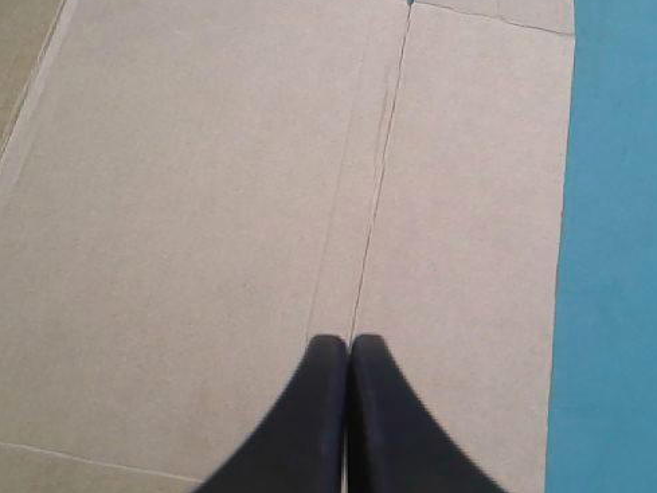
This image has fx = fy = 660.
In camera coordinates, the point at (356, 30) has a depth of 37.6 centimeters.
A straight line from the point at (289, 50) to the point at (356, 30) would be 4.2 centimeters long.
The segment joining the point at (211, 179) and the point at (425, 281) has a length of 12.1 centimeters.
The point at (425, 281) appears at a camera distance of 33.5 centimeters.
